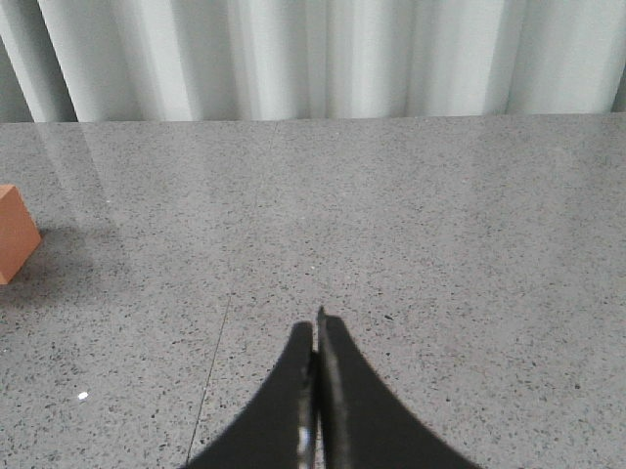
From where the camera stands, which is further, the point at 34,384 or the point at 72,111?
the point at 72,111

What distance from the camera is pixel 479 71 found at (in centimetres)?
61.7

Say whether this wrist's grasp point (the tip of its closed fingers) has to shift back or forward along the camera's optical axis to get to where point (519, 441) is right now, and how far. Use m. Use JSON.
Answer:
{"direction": "forward", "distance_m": 0.164}

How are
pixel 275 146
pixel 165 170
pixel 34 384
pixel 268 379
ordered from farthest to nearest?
pixel 275 146, pixel 165 170, pixel 34 384, pixel 268 379

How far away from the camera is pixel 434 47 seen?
624 millimetres

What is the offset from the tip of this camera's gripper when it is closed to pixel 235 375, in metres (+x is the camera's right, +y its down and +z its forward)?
(-0.053, 0.070, 0.206)

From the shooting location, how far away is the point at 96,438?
0.292 m

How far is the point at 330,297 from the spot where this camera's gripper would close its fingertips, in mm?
264

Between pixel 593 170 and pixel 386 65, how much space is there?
269 mm

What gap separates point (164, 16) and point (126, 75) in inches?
4.94

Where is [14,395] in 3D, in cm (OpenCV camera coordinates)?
(-19.4, 11.3, 31.8)

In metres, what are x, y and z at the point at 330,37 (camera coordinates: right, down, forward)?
(0.026, -0.235, 0.614)

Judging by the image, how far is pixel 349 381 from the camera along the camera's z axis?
8.4cm

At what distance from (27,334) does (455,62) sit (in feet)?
1.825

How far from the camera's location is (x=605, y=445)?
27.6cm

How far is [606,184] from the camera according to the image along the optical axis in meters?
0.498

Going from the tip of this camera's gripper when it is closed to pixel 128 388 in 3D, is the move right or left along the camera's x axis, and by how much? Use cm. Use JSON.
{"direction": "left", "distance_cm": 12.2}

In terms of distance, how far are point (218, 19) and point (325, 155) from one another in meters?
0.225

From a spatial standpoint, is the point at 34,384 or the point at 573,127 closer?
the point at 34,384

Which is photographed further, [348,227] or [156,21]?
[156,21]

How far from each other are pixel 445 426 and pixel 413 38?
487mm

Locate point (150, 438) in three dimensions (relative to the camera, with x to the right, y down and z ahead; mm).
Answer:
(-95, 128, 290)

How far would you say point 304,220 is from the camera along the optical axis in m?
0.465

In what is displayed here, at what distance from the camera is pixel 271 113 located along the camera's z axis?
0.658m

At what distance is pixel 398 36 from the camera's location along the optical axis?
602 mm

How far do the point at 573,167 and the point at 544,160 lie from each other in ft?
0.098

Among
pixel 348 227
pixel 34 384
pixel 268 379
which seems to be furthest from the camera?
pixel 348 227
